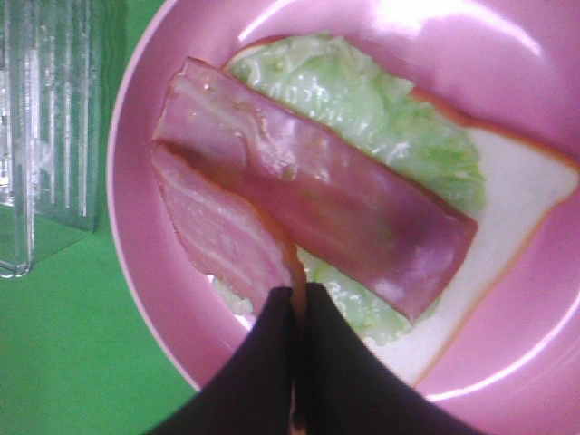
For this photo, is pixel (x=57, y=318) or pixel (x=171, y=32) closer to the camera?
pixel (x=171, y=32)
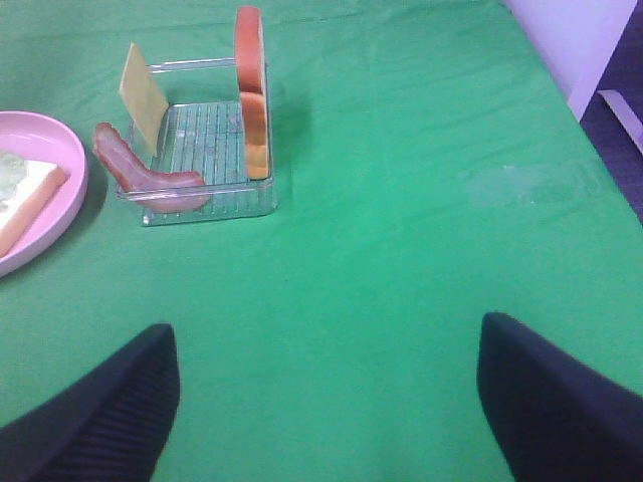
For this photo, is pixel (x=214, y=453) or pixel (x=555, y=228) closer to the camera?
pixel (x=214, y=453)
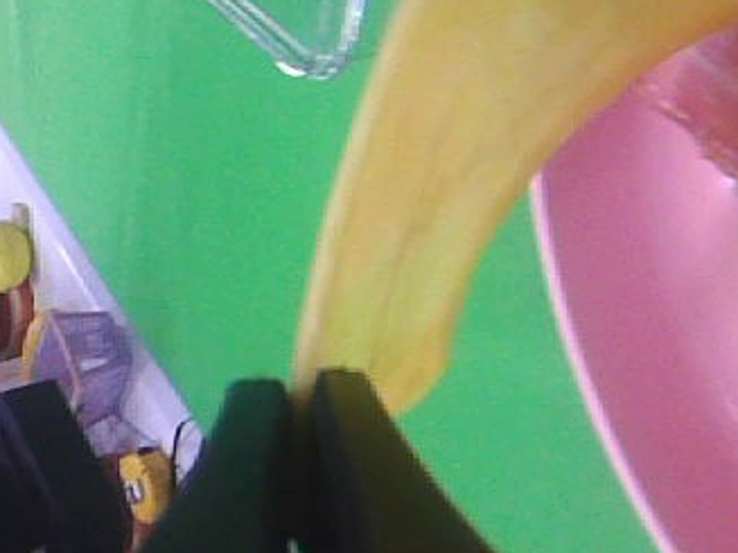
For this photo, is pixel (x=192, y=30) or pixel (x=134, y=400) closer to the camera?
pixel (x=192, y=30)
